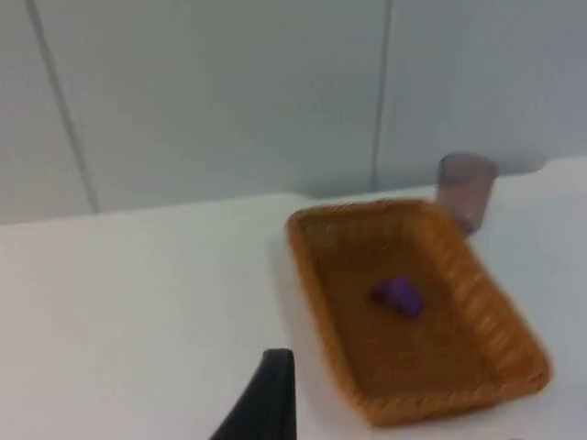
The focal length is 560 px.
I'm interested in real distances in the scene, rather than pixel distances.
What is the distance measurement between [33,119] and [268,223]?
0.323 meters

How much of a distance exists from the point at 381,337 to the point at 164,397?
0.754ft

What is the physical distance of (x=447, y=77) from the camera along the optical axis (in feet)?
2.530

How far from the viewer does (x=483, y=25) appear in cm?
73.1

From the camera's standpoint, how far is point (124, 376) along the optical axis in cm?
56.8

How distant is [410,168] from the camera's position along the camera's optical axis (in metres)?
0.857

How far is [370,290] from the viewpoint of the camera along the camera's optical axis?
66.0cm

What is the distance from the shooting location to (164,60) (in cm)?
69.1

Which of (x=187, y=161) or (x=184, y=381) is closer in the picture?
(x=184, y=381)

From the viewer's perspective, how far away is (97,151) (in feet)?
2.475

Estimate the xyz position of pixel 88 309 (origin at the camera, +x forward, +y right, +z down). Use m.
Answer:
(0.637, -0.235, 0.089)

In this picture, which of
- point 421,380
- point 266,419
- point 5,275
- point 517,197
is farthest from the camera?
point 517,197

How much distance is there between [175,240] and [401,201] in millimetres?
295

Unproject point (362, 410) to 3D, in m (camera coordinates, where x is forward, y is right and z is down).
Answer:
(0.480, 0.056, 0.153)

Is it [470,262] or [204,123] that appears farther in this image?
[204,123]

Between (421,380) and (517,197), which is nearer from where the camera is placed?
(421,380)

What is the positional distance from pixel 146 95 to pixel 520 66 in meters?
0.504

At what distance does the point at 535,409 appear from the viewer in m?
0.546

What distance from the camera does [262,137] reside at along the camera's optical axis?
782 mm

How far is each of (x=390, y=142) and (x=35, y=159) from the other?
0.487 meters

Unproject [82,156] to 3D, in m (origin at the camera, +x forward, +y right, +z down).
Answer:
(0.754, -0.286, -0.098)

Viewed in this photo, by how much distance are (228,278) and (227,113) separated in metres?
0.226

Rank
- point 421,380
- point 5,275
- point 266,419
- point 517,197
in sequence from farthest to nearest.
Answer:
1. point 517,197
2. point 5,275
3. point 421,380
4. point 266,419
